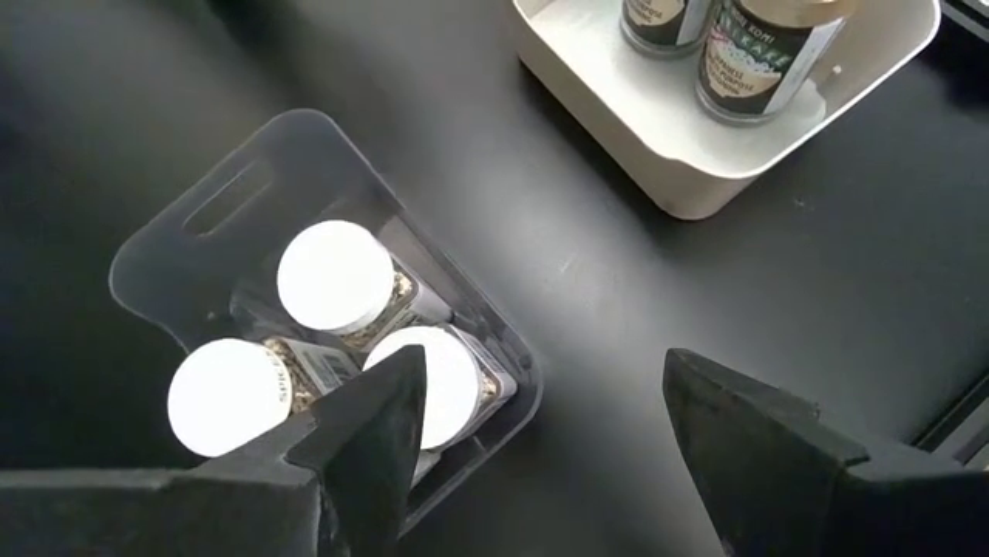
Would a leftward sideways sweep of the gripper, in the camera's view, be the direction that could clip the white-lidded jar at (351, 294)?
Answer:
Yes.
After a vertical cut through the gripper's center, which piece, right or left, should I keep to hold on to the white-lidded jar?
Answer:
Left.
